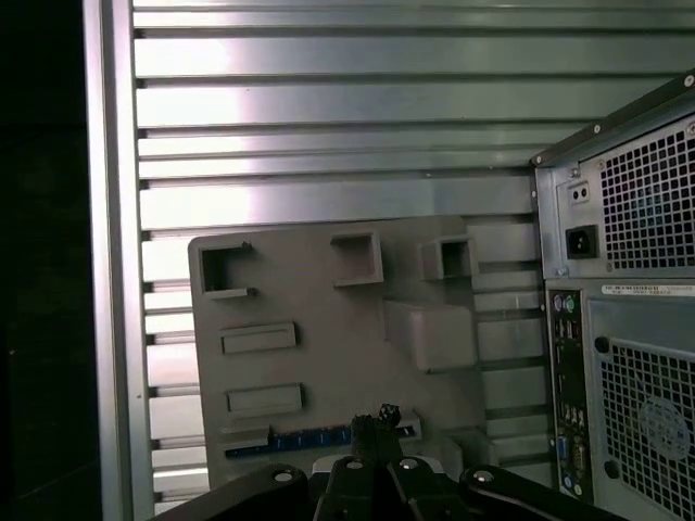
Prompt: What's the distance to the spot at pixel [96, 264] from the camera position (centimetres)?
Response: 32.2 cm

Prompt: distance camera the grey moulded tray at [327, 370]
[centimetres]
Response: 32.9 cm

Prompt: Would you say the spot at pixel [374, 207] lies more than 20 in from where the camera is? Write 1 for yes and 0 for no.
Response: 0

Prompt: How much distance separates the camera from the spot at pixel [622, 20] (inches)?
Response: 14.6 in

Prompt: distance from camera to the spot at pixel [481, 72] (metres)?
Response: 0.357 m

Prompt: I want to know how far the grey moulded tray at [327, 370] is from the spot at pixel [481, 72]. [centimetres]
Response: 27.5 cm

